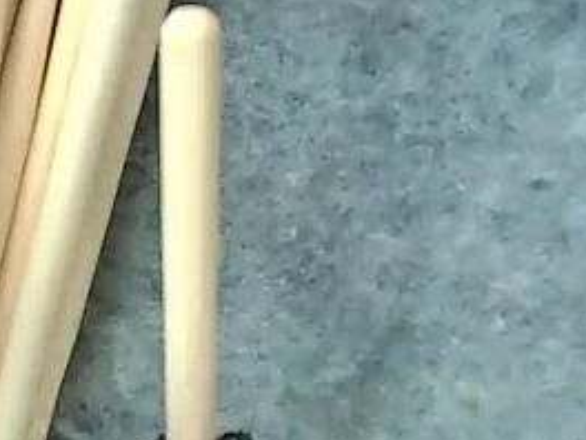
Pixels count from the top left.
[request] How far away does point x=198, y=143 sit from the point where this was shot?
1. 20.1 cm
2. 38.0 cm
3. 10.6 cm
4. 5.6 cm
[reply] 3
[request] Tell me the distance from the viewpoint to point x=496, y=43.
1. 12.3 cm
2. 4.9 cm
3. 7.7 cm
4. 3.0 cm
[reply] 1
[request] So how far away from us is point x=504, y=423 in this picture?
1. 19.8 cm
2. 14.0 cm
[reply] 2
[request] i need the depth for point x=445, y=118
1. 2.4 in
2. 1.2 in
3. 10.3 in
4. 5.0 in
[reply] 4
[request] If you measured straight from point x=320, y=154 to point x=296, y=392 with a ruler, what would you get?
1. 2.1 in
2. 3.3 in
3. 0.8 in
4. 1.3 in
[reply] 4
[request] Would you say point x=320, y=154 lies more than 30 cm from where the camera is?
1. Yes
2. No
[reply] 2
